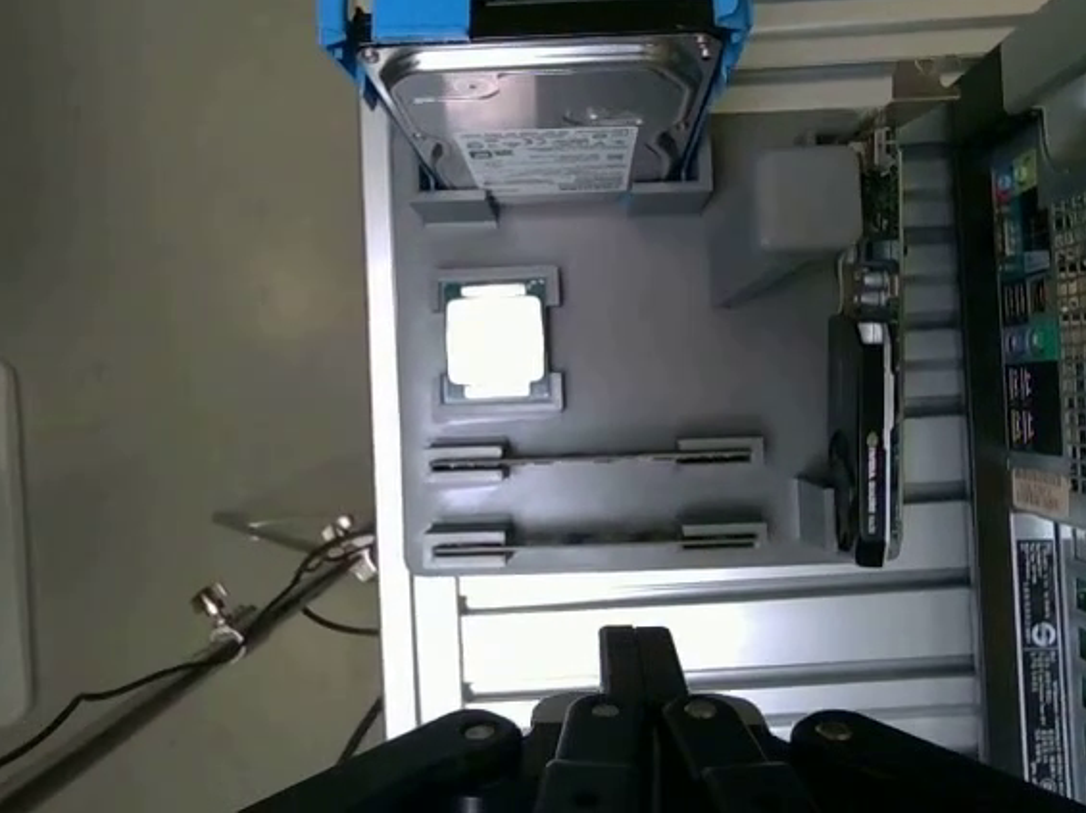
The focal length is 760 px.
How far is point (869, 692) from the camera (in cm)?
34.1
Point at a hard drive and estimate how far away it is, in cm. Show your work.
Pixel: (535, 87)
Edge pixels: (362, 86), (727, 73)
Span in pixels = sqrt((727 - 362)^2 + (86 - 73)^2) = 365 px
True span: about 10.7 cm
Distance from the camera = focal length * true span / span in pixels = 760 * 10.7 / 365 = 22.3 cm
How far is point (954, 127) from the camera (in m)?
0.338
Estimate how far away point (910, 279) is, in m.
0.351
